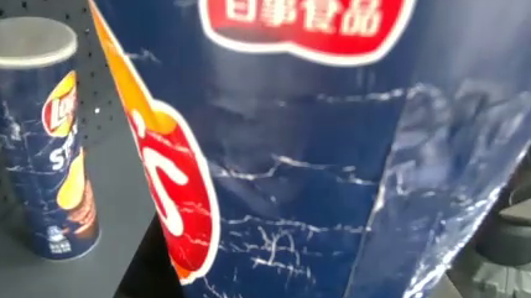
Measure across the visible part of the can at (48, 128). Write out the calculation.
Real size ~ 20.8 cm
Endpoints: (11, 18), (90, 249)
Apparent size = sqrt((90 - 11)**2 + (249 - 18)**2) = 244 px
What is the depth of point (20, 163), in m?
0.308
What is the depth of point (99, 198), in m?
0.449
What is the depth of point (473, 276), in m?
0.473
